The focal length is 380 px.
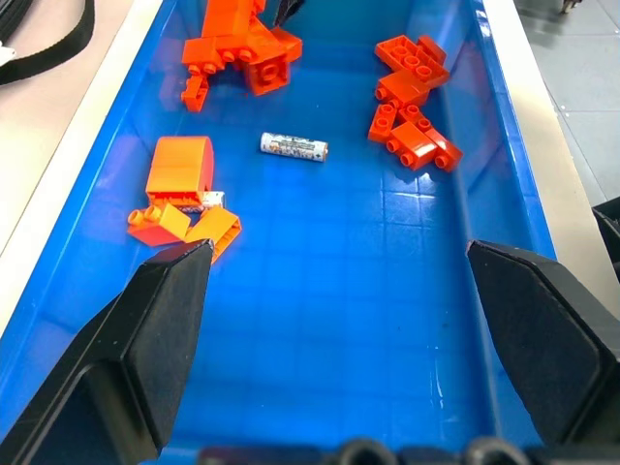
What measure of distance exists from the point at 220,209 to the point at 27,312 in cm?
10.5

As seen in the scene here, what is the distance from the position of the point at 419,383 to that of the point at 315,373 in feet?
0.173

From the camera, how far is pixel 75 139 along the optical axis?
0.281 metres

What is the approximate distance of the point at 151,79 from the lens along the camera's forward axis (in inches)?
9.30

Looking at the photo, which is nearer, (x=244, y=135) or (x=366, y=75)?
(x=244, y=135)

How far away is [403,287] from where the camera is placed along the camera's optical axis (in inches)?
8.59

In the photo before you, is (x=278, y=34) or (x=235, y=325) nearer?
(x=235, y=325)

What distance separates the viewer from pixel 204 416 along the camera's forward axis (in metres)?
0.185

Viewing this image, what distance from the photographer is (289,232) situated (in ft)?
0.770

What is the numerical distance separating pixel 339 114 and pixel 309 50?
0.080m

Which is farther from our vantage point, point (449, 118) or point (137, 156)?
point (449, 118)

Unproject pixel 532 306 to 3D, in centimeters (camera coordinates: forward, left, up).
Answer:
(7.4, -4.4, -1.4)

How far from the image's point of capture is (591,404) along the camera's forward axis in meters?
0.061

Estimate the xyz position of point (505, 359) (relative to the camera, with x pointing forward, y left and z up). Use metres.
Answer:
(0.084, -0.043, -0.028)

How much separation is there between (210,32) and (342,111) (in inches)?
4.47

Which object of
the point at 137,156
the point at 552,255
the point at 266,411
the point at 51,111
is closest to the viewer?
the point at 552,255

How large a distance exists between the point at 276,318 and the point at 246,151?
0.397 feet

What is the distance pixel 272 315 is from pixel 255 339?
1.6 cm

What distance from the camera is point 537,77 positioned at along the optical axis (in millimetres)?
323

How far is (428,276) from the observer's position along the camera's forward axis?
0.727 feet

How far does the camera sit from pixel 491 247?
9.2 centimetres

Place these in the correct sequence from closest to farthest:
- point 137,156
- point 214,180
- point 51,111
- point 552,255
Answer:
point 552,255 → point 137,156 → point 214,180 → point 51,111

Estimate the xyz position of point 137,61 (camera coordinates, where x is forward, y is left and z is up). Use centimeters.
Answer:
(23.1, 10.4, 10.5)
